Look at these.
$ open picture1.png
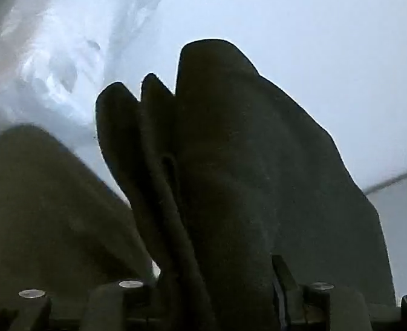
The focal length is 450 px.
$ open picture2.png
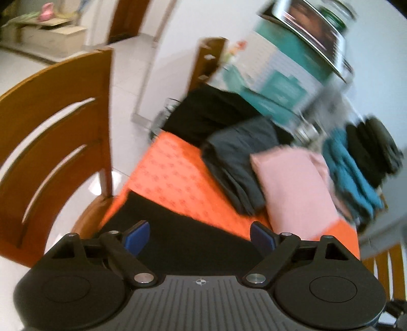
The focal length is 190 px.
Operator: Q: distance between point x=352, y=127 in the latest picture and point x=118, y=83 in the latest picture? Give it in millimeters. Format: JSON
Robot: {"answer_mm": 1881}
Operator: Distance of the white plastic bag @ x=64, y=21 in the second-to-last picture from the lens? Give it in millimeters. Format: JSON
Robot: {"answer_mm": 461}
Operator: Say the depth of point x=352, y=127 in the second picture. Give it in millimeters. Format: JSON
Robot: {"answer_mm": 528}
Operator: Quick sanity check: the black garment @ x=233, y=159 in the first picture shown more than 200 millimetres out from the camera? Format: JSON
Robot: {"answer": false}
